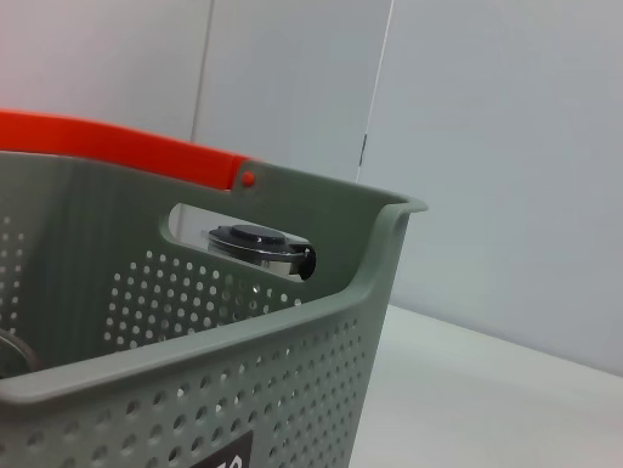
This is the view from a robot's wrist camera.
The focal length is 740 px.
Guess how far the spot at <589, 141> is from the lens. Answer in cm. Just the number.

81.4

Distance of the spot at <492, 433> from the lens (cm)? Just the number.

58.5

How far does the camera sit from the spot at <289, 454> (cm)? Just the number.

29.4

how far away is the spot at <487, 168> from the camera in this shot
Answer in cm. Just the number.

87.5

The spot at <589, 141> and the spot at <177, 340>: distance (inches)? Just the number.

27.9

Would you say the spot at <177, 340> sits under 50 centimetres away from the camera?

Yep.

